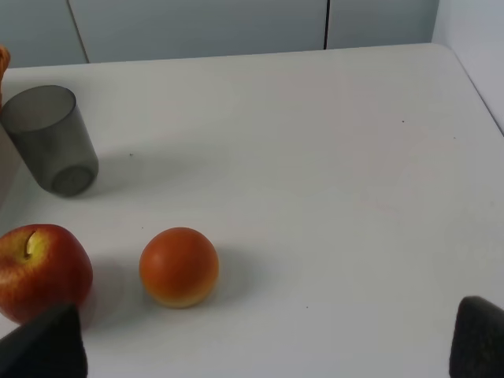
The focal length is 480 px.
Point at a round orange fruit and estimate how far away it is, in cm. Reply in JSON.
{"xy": [179, 267], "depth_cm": 38.9}
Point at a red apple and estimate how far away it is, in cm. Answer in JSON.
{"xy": [39, 272], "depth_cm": 36.4}
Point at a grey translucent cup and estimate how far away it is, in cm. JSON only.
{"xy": [51, 142], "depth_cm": 45.5}
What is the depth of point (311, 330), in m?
0.404
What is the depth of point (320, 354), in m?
0.391
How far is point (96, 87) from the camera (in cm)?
63.8
